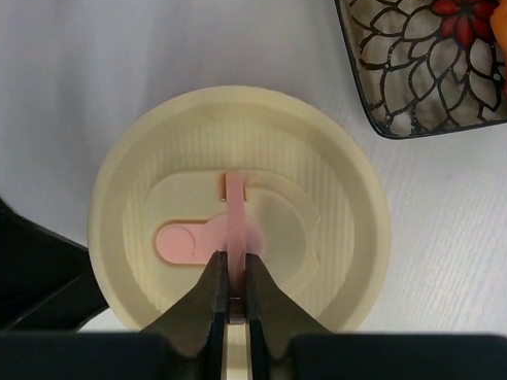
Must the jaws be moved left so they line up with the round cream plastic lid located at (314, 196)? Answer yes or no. No.
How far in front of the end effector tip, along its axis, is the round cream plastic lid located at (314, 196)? 0.019m.
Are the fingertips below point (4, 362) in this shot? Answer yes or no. No.
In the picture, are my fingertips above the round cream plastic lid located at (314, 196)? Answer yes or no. No.
